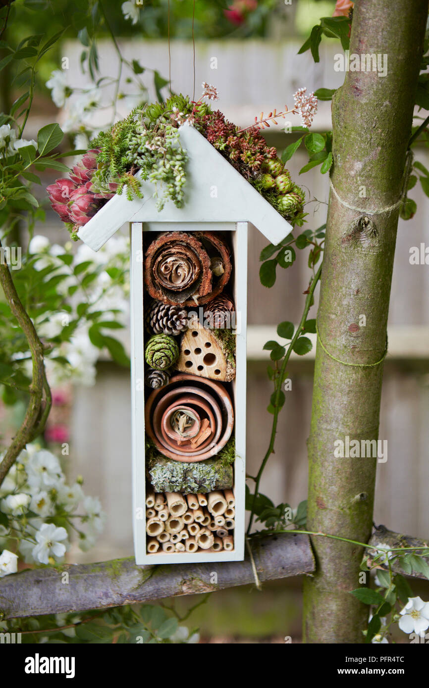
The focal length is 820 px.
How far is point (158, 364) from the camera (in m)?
0.806
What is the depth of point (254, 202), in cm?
79.9
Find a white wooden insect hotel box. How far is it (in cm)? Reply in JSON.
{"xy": [206, 358], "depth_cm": 83.7}
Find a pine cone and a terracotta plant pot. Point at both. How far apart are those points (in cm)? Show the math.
Pine cone: at (166, 319), depth: about 81.6 cm
Terracotta plant pot: at (201, 394), depth: about 83.6 cm
Difference in the image plane: about 8.4 cm
Depth difference = 83.6 - 81.6 = 2.0 cm
Distance = sqrt(difference in the image plane^2 + depth difference^2) = sqrt(8.4^2 + 2.0^2) = 8.6 cm
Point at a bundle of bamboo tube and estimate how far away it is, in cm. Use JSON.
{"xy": [190, 521], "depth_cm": 83.9}
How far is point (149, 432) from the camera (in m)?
0.841
